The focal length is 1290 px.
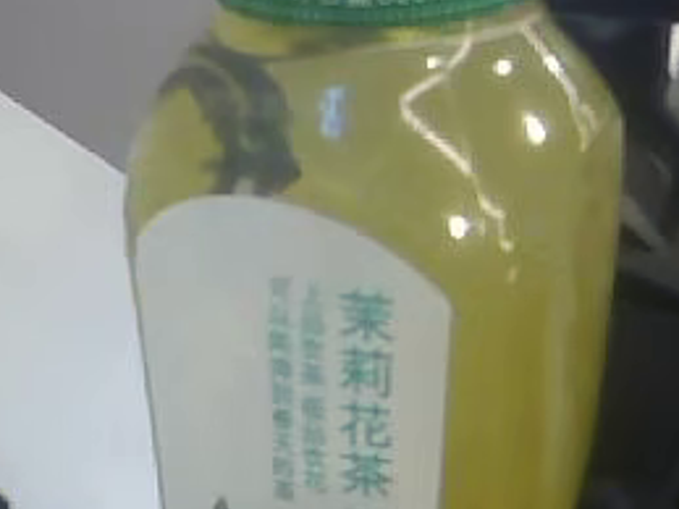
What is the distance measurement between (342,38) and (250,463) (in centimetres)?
6.2

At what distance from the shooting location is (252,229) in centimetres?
17.0

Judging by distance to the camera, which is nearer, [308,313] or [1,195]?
[308,313]

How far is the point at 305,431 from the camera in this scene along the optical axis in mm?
178

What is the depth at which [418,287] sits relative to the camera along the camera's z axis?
0.165 meters

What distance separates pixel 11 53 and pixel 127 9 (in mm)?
138

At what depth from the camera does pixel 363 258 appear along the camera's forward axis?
0.543 ft

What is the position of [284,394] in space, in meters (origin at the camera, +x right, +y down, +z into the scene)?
(-0.008, 0.019, 0.177)

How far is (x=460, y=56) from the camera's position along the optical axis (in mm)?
169

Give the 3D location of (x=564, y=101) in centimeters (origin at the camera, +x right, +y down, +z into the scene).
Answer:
(3.1, -2.1, 17.7)

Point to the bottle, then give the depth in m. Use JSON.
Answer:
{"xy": [352, 436], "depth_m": 0.176}

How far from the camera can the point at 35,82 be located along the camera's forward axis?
53.27 inches

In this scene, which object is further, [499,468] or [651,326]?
[651,326]

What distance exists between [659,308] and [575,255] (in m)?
0.068

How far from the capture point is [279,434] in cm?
18.0

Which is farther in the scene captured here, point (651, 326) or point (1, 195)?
point (1, 195)

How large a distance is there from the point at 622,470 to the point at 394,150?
8.9 centimetres

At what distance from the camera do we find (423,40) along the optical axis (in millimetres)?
167
